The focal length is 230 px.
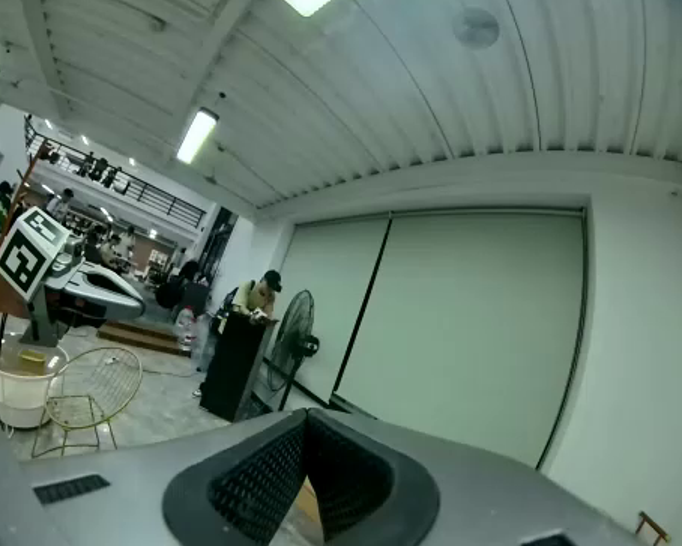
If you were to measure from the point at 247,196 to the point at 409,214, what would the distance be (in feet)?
9.251

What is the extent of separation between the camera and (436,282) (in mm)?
1859

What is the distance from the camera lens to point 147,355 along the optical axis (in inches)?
87.30

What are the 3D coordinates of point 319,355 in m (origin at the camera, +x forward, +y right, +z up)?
(2.299, -0.222, -0.878)

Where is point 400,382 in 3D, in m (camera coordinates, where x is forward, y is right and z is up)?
(1.697, 0.498, -0.873)

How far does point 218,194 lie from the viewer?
3.542m

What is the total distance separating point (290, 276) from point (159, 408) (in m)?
2.248

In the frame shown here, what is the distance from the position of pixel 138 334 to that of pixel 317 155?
3416 mm

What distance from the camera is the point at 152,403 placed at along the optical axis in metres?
1.404

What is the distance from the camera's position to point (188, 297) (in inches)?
134.81

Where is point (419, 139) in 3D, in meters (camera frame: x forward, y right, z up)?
(1.784, 0.673, 1.125)

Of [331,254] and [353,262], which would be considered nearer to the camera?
[353,262]

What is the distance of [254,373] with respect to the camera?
198.2cm

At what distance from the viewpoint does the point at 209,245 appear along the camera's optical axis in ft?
21.119

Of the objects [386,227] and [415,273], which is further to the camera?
[386,227]

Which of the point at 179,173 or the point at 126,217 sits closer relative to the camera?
the point at 179,173

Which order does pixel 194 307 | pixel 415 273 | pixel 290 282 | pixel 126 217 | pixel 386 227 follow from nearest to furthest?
pixel 415 273
pixel 386 227
pixel 290 282
pixel 194 307
pixel 126 217

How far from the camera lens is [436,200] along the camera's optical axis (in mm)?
2005

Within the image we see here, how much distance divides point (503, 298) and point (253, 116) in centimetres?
263.8

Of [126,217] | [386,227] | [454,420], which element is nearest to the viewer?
[454,420]

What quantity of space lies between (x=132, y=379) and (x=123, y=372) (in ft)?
0.559

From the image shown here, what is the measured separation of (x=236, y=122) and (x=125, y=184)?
6.750m

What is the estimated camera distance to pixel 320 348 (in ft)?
7.651
